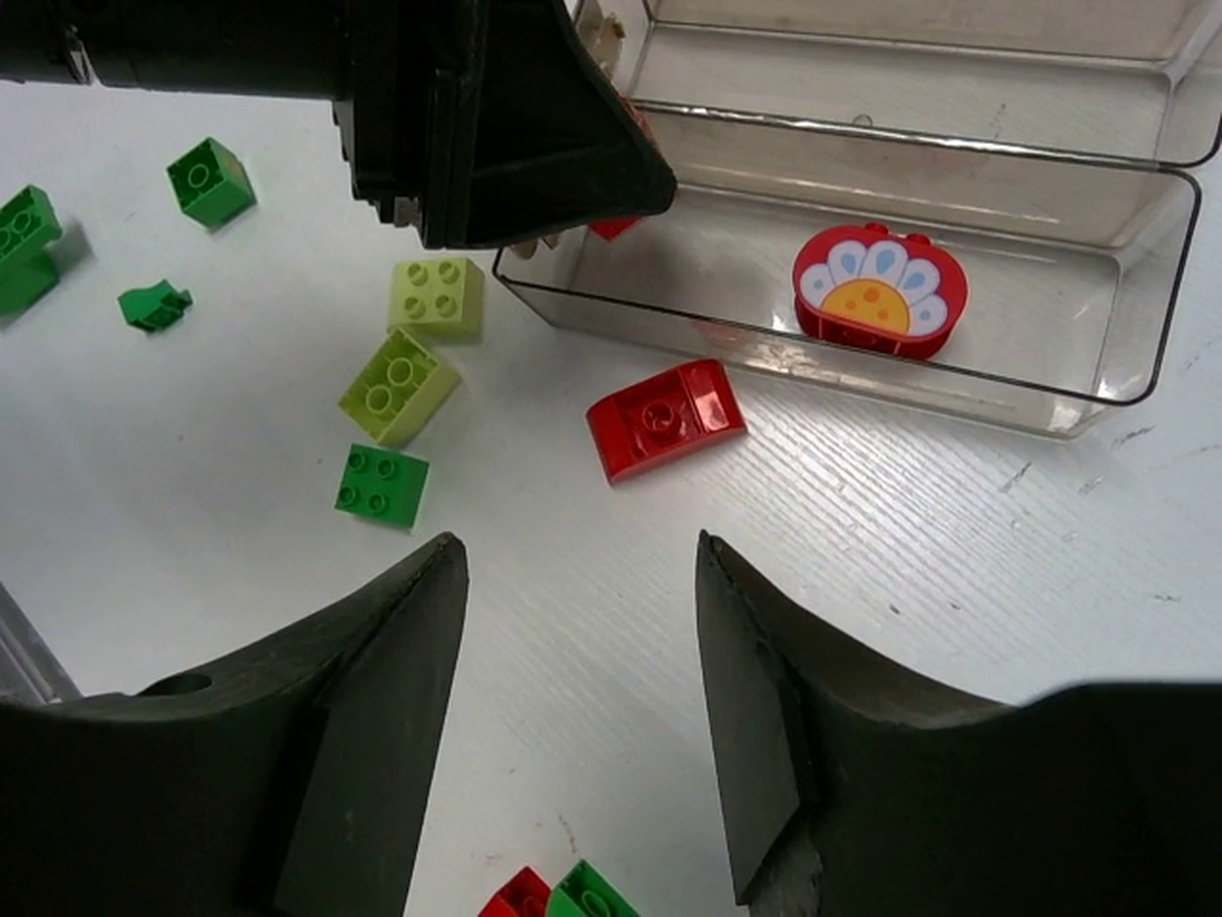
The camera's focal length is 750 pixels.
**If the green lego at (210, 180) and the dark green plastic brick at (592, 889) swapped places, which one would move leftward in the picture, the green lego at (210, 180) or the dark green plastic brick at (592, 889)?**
the dark green plastic brick

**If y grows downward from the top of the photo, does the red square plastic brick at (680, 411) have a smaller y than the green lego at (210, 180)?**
no

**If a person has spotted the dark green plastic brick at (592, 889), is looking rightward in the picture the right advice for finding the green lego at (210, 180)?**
no

